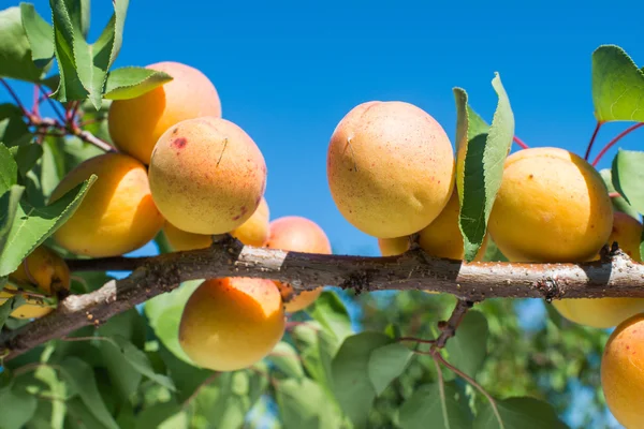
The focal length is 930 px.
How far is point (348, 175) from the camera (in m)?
0.324
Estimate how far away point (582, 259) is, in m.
0.343
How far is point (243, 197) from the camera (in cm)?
33.6
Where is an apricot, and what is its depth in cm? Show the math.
Location: (390, 168)
Opposite edges: (379, 101), (400, 236)
Span in the image = sqrt((400 - 379)^2 + (236 - 101)^2) = 137 px
Real span: about 4.8 cm
Distance from the camera = focal length * real span / span in the image = 930 * 4.8 / 137 = 32.6 cm
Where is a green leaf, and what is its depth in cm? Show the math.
Location: (480, 163)
Opposite edges: (469, 260), (497, 73)
Span in the image = sqrt((497 - 469)^2 + (260 - 73)^2) = 189 px
Real span: about 6.2 cm
Distance from the camera = focal length * real span / span in the image = 930 * 6.2 / 189 = 30.5 cm
